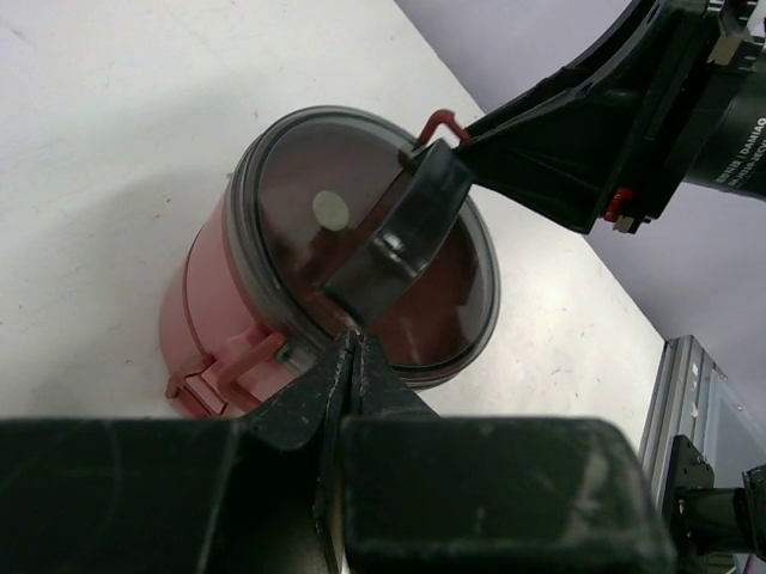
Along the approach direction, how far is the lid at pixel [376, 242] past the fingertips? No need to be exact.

4 cm

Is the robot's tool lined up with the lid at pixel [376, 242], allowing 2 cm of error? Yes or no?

yes

